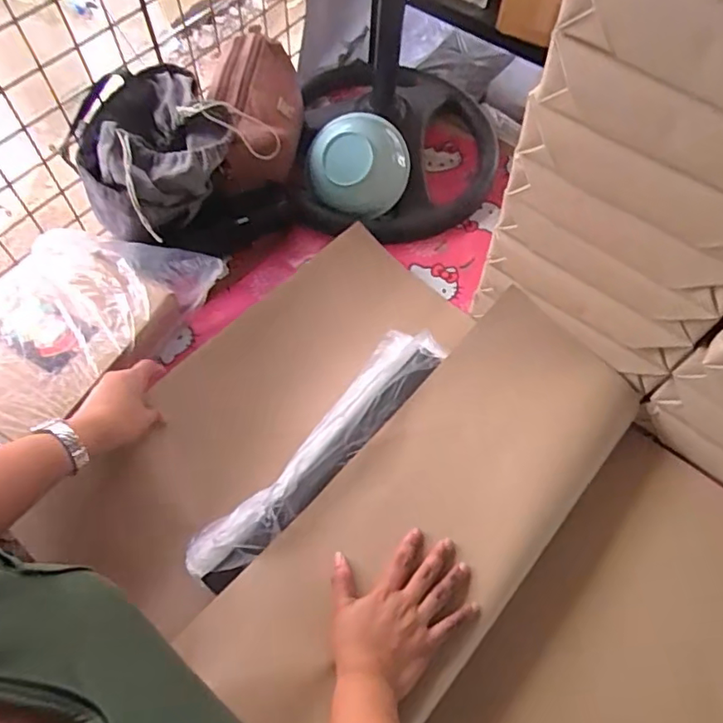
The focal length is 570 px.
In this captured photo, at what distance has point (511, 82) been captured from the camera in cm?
110.9

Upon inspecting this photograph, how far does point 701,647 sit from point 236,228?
80.3 cm

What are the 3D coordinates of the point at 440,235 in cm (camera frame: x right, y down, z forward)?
(12.6, -20.2, 90.5)

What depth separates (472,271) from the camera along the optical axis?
88.4 centimetres

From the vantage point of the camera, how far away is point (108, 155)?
2.361 feet

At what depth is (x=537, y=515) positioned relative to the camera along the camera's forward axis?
0.64 meters

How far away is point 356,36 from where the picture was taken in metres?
1.07

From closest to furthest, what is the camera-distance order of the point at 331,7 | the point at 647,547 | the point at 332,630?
the point at 332,630, the point at 647,547, the point at 331,7

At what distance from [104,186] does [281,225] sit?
0.802ft

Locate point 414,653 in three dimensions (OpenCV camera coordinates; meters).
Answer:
(0.052, 0.284, 0.551)

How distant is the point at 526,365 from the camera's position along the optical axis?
704mm

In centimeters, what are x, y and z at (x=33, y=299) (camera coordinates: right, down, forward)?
(-42.7, -8.0, 73.8)

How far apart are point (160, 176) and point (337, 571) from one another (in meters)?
0.54

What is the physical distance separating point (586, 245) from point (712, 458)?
1.091ft

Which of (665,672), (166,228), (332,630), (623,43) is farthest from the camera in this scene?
(166,228)

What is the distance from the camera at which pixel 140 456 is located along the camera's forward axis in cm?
65.1

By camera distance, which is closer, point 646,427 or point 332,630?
point 332,630

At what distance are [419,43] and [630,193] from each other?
0.89 metres

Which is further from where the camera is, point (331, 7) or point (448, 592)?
point (331, 7)

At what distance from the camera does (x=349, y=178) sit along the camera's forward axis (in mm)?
853

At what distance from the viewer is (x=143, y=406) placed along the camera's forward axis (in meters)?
0.63

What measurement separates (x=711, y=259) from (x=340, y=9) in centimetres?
84.5

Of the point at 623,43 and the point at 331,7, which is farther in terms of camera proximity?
the point at 331,7
